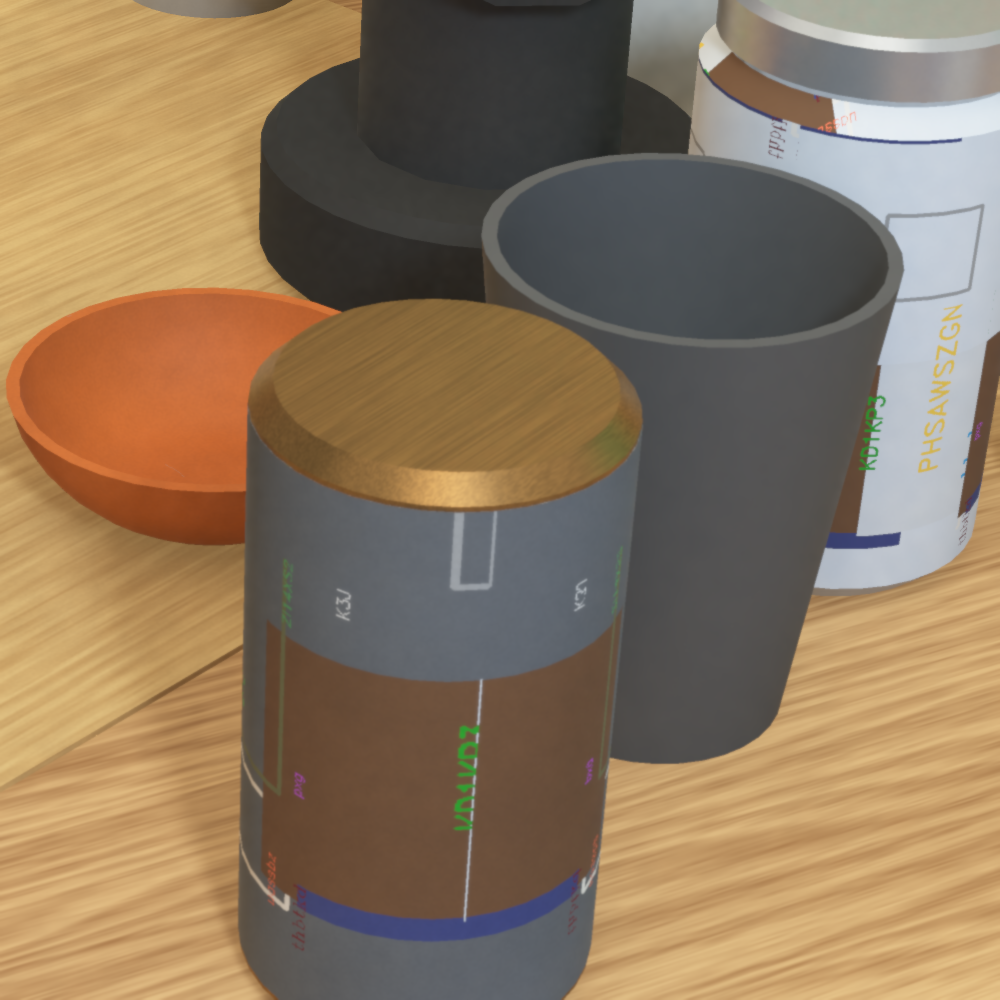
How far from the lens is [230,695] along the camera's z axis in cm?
62.9

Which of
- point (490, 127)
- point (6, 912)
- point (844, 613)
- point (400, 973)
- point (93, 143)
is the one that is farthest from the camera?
point (93, 143)

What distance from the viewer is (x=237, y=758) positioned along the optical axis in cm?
61.1

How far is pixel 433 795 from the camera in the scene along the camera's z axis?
505 mm

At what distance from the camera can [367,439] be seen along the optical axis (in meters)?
0.483

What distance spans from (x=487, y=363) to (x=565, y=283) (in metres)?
0.118

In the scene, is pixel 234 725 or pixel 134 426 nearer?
pixel 234 725

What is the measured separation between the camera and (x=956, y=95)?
0.610m

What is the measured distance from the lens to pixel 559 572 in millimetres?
489

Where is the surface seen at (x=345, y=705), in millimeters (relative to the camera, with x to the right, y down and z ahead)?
(-26, 34, 499)

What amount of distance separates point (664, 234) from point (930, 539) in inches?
3.88

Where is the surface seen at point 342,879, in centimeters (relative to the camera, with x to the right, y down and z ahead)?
(-2.7, 6.5, 51.8)

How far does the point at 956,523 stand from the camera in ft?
2.211

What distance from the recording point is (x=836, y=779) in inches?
24.30

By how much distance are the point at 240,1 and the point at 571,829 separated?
0.463 metres

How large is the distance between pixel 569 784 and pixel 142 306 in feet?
0.771
